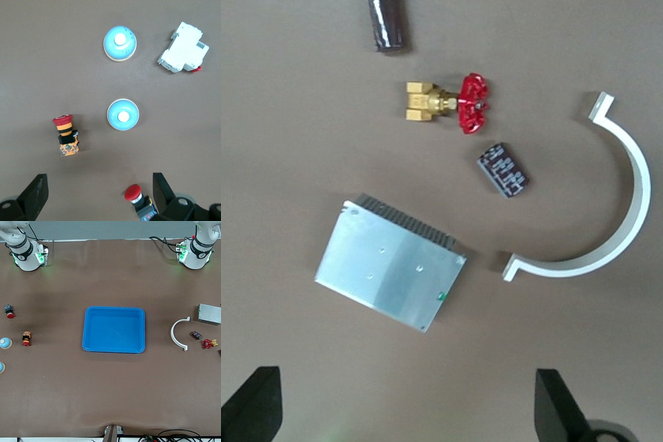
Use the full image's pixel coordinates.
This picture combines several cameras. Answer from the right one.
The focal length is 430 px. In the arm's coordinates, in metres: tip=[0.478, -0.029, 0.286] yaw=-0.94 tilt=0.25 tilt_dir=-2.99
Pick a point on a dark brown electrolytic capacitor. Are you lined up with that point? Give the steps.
Dark brown electrolytic capacitor: at (387, 10)
Going straight down, the gripper lands at: (458, 200)
Gap right in the image ≈ -0.060 m
Gap up in the image ≈ 0.175 m
Image right, in the arm's axes = (cos(yaw), sin(yaw)) = (cos(-0.94), sin(-0.94)) = (0.590, -0.808)
Image up, in the arm's axes = (-sin(yaw), cos(yaw)) = (0.808, 0.590)
Move = gap right * image right + gap up * image up = -0.060 * (0.590, -0.808) + 0.175 * (0.808, 0.590) = (0.106, 0.152) m
Goal = tip + move = (0.478, -0.029) + (0.106, 0.152) = (0.584, 0.123) m
Distance to move = sqrt(0.106^2 + 0.152^2) = 0.185 m
Lined up (within 0.02 m)? 0.185 >= 0.02, so no
